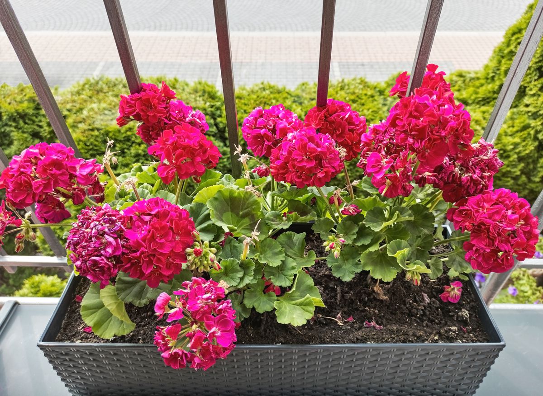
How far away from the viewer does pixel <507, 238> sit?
about 68.2 cm
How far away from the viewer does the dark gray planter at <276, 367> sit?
about 75.6 cm
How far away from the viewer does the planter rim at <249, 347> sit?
about 72.5 cm
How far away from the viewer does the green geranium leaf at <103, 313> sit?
about 74.7 cm
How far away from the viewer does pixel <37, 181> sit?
about 66.8 cm
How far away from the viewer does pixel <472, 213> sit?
about 69.9 cm
